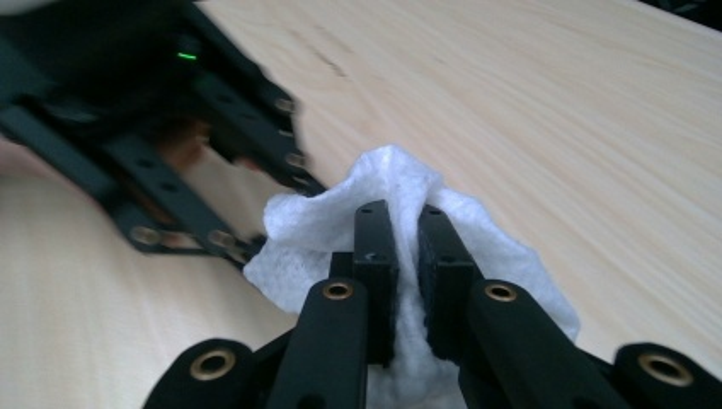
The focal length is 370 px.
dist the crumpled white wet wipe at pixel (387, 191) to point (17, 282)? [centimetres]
19.6
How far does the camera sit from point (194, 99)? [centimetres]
13.3
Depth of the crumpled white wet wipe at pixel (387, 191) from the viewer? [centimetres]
10.8
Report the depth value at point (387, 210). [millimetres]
98
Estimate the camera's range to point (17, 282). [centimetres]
18.1
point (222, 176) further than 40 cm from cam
no
